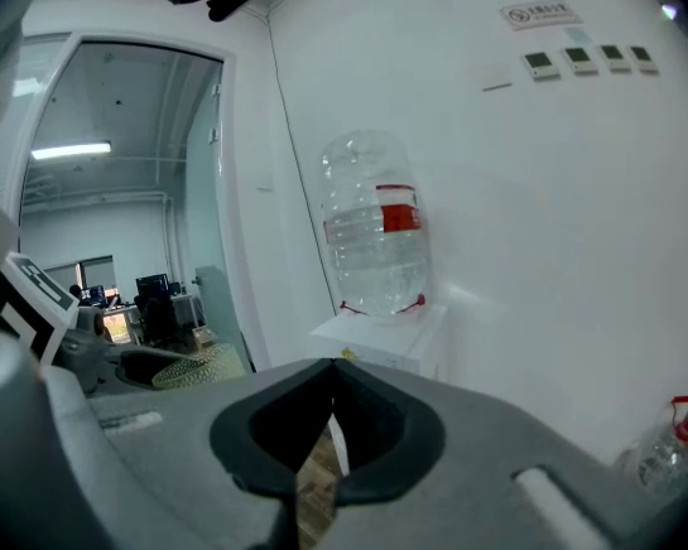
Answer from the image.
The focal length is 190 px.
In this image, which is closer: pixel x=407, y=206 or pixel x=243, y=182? pixel x=407, y=206
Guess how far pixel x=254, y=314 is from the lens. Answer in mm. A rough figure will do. 843
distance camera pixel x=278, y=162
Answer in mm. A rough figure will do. 865
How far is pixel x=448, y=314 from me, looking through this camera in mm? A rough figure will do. 522
